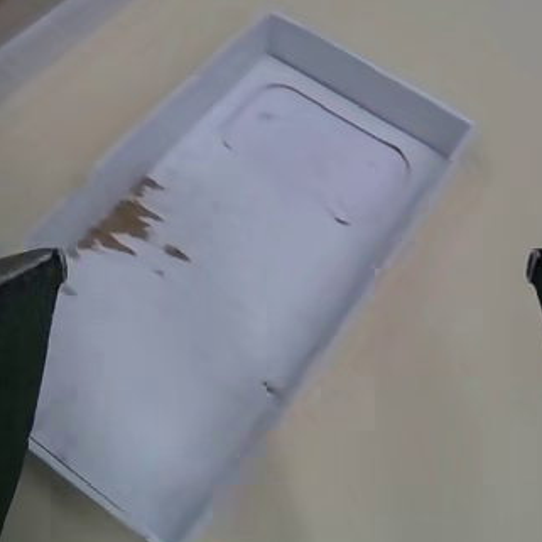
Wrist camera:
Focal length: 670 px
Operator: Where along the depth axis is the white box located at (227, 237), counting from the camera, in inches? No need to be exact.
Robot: 9 in
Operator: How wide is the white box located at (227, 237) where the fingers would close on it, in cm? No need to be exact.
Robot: 10 cm
